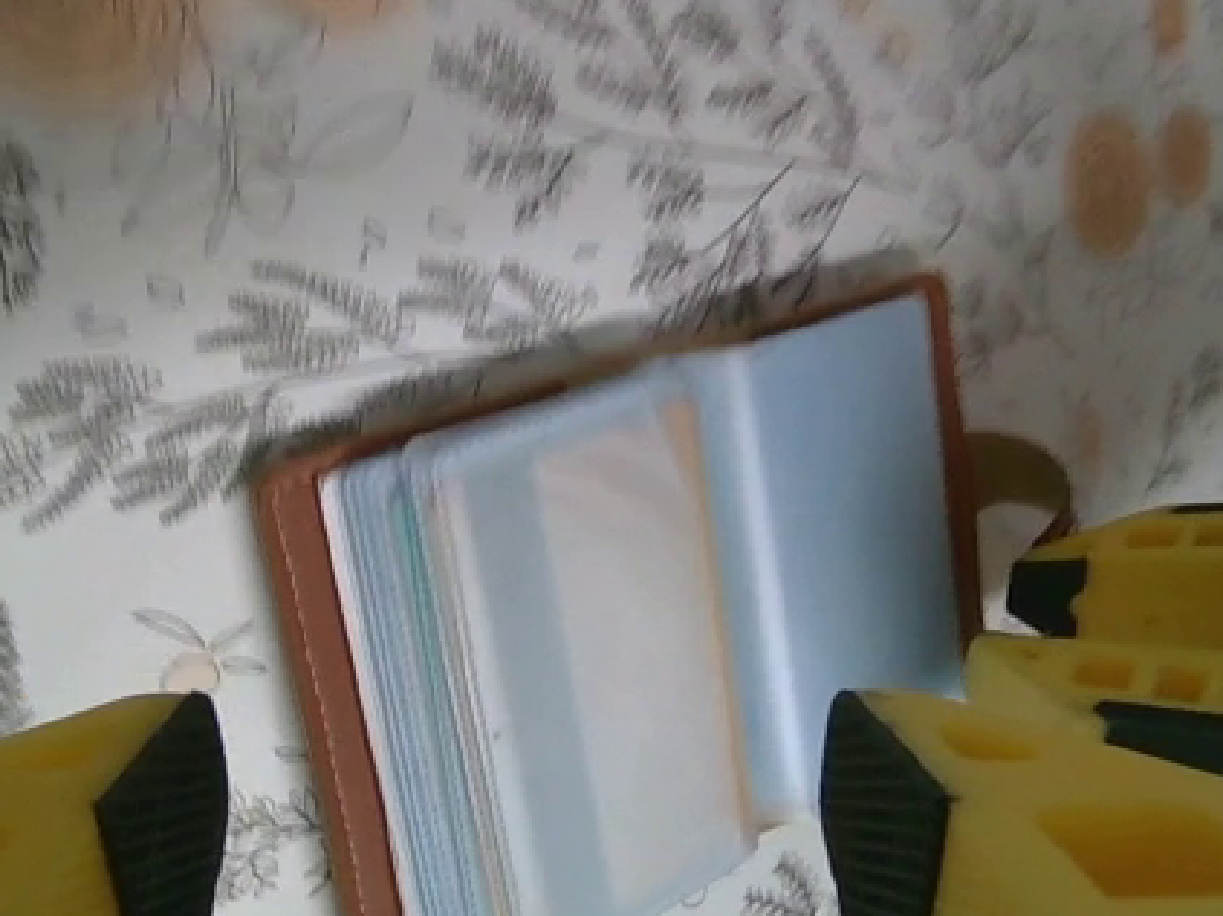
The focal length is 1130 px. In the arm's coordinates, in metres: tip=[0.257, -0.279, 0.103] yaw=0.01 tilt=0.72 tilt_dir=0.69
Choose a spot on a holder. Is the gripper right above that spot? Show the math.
Holder: at (637, 648)
Going straight down, the gripper lands at: (186, 558)
Error right in the image: about 0.076 m
Error up in the image: about -0.025 m
Image right, in the arm's axes = (cos(yaw), sin(yaw)) = (cos(0.01), sin(0.01)) = (1.000, 0.010)
Image up, in the arm's axes = (-sin(yaw), cos(yaw)) = (-0.010, 1.000)
Move = error right * image right + error up * image up = 0.076 * (1.000, 0.010) + (-0.025) * (-0.010, 1.000) = (0.076, -0.024) m
Target = tip + move = (0.257, -0.279) + (0.076, -0.024) = (0.333, -0.303) m
Distance to move = sqrt(0.076^2 + (-0.024)^2) = 0.080 m
Lined up (within 0.02 m)? 0.080 >= 0.02, so no
